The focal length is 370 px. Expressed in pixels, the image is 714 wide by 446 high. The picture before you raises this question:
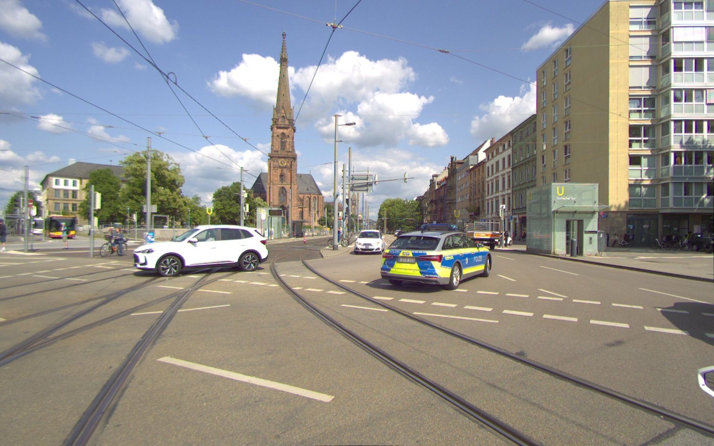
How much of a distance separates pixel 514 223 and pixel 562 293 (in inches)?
2082

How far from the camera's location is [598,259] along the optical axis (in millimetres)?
16941

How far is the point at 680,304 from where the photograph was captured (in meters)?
7.10

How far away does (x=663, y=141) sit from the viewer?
110ft

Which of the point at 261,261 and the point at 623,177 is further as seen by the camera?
the point at 623,177

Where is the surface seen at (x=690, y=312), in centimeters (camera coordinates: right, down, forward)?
(579, 146, 642)

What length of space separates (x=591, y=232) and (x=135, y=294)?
23.8 meters

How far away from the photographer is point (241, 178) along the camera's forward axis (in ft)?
118

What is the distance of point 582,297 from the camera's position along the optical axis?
25.6ft

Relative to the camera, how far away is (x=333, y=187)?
2529cm

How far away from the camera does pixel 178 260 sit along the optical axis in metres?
11.9

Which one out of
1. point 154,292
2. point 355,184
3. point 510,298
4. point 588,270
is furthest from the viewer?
point 355,184

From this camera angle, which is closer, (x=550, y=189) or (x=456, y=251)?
(x=456, y=251)

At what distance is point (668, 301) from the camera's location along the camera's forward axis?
7.34 metres

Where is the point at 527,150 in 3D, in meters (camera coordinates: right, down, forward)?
(24.12, -10.42, 52.59)

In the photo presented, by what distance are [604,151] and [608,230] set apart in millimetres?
7270

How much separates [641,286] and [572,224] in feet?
48.4

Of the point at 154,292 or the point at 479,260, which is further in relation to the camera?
the point at 479,260

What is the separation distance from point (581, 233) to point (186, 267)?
21.9 meters

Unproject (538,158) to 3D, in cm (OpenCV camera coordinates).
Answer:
(2389, -865, 4897)

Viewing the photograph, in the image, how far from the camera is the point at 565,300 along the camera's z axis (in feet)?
24.5

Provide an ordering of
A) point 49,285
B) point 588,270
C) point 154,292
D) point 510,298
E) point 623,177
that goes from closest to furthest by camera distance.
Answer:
point 510,298
point 154,292
point 49,285
point 588,270
point 623,177

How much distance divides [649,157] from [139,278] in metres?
42.4
